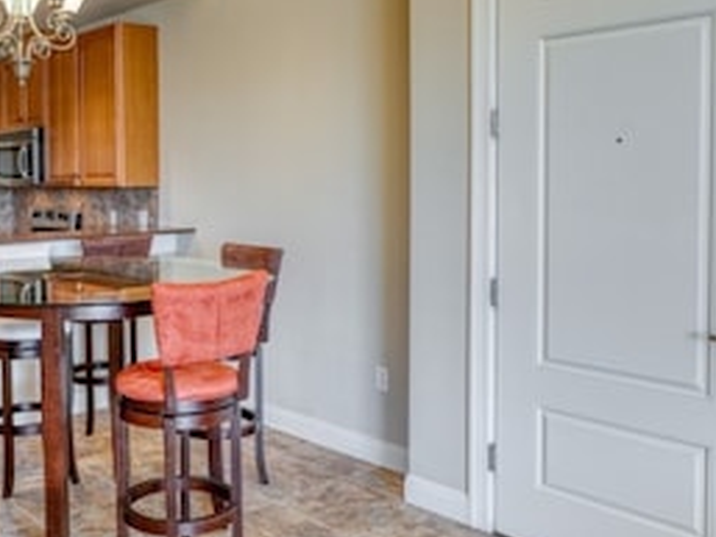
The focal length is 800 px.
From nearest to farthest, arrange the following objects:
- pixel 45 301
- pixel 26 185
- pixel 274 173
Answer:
pixel 45 301 < pixel 274 173 < pixel 26 185

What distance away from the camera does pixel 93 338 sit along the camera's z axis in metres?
4.42

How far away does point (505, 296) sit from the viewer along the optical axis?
3122 mm

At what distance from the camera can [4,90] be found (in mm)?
5620

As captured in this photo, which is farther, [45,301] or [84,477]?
[84,477]

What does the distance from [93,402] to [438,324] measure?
2098 mm

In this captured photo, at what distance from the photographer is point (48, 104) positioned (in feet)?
16.9

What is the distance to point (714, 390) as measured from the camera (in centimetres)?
269

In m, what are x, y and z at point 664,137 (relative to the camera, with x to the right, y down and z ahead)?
(0.91, -0.42, 2.70)

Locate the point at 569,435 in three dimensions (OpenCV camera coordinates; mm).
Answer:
(687, 563, 3020)

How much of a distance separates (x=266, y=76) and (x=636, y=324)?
2261mm

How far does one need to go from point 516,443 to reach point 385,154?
137 cm

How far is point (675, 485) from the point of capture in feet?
9.19

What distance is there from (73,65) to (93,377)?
2.12 metres

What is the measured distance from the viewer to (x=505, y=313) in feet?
10.3

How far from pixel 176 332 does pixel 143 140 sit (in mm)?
2685

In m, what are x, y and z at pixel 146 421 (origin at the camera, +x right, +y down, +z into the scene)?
(-0.68, 0.48, 2.49)

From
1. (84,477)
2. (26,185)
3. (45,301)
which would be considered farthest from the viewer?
(26,185)

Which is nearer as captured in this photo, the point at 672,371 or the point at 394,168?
the point at 672,371

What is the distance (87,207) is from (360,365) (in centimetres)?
265

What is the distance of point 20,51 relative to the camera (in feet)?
10.1

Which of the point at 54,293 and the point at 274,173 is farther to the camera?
the point at 274,173

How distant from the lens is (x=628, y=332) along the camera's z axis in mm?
2849
